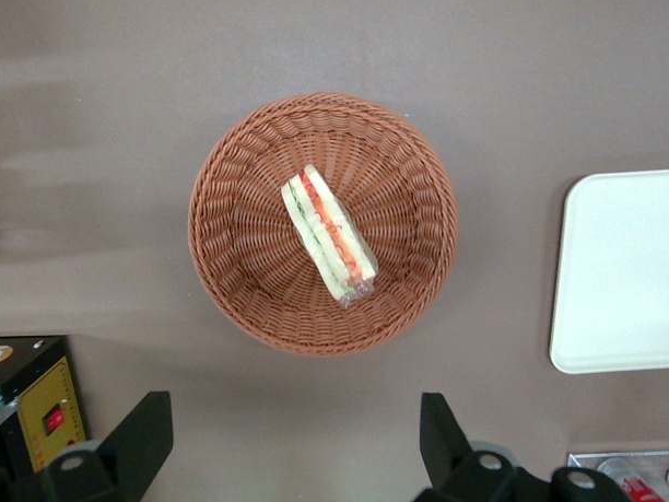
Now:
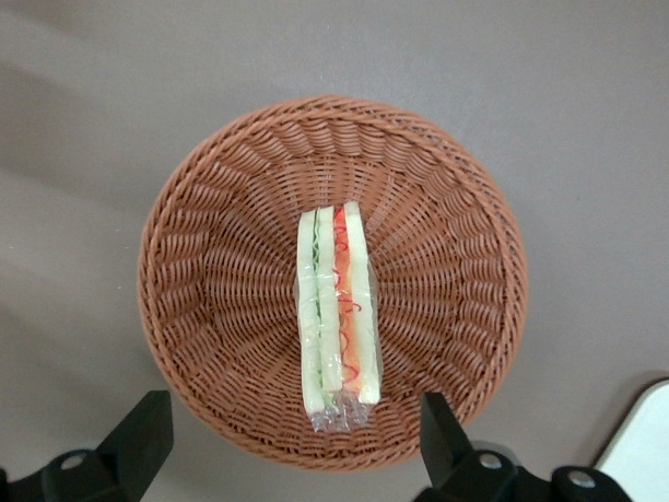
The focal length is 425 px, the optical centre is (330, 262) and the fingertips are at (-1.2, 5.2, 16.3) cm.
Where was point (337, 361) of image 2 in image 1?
[340, 262]
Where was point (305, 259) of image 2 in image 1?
[295, 214]
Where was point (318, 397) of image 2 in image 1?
[338, 287]
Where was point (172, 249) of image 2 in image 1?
[212, 250]
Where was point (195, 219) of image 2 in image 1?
[216, 224]
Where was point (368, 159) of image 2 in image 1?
[306, 132]
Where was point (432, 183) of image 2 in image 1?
[353, 128]
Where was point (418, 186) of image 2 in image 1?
[346, 134]
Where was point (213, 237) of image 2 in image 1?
[233, 231]
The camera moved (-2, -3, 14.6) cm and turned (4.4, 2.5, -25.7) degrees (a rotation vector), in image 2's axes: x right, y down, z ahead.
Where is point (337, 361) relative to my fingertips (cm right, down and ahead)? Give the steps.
Match in image 1: (340, 262)
Lens distortion: small
Corrected for the turn = (340, 262) rotated by (-4.4, -2.5, 25.7) degrees = (314, 294)
Shift in y = 294 − 361 = -67 px
Pixels from centre = 294 − 262 = 32 px
Depth = (focal length × move down − pixels from centre × move ahead) / shift = (425 × (-3) − 32 × 14.6) / (-67) = (-1275 − 467.2) / (-67) = -1742.2 / (-67) = 26.0 cm
Right of the camera = (x − centre x) × depth / focal length = (337 − 330) × 26.0 / 425 = 0.4 cm
Down from the camera = (y − centre y) × depth / focal length = (361 − 262) × 26.0 / 425 = 6.1 cm
Offset = (right, down, depth) − fingertips = (0.4, 6.1, 26.0) − (-1.2, 5.2, 16.3) = (1.6, 0.9, 9.7) cm
Between the fingers? no
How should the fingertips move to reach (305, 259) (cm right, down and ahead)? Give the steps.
Match in image 1: (295, 214)
Lens distortion: small
Corrected for the turn = (295, 214) rotated by (-4.4, -2.5, 25.7) degrees = (294, 231)
Shift in y = 231 − 259 = -28 px
Pixels from centre = 231 − 262 = -31 px
Depth = (focal length × move down − pixels from centre × move ahead) / shift = (425 × (-3) − (-31) × 14.6) / (-28) = (-1275 − (-452.6)) / (-28) = -822.4 / (-28) = 29.4 cm
Right of the camera = (x − centre x) × depth / focal length = (305 − 330) × 29.4 / 425 = -1.7 cm
Down from the camera = (y − centre y) × depth / focal length = (259 − 262) × 29.4 / 425 = -0.2 cm
Offset = (right, down, depth) − fingertips = (-1.7, -0.2, 29.4) − (-1.2, 5.2, 16.3) = (-0.5, -5.4, 13.1) cm
Between the fingers? no
